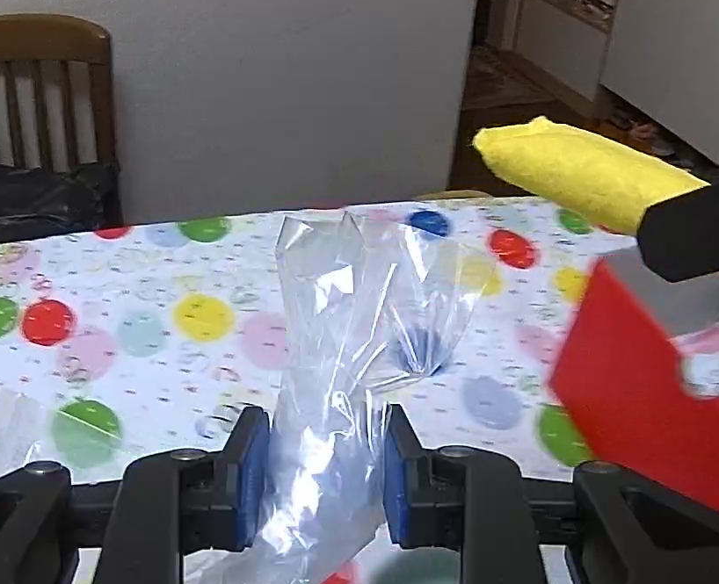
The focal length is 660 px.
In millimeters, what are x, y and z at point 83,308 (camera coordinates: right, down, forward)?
(-200, 13, 449)

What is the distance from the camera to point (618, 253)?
37.8 cm

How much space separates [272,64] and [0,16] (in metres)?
0.513

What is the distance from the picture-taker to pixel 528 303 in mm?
504

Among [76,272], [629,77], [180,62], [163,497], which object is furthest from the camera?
[629,77]

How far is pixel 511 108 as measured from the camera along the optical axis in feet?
8.751

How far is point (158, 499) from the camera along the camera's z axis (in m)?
0.087

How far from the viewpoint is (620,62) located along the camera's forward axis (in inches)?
95.37

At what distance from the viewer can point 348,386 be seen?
0.138 metres

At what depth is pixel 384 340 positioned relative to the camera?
14.5cm

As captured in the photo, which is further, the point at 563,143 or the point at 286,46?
the point at 286,46

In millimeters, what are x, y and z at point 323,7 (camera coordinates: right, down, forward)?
(-64, -529, 1144)

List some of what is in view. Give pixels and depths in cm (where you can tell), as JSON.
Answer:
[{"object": "red box", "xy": [662, 419], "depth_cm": 33.1}, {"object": "clear plastic bag", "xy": [337, 384]}]

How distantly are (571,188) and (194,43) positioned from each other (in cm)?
108.2

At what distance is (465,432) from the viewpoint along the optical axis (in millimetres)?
403

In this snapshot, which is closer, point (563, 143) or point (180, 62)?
point (563, 143)

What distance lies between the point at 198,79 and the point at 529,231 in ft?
2.596

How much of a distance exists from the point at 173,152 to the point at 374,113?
421mm
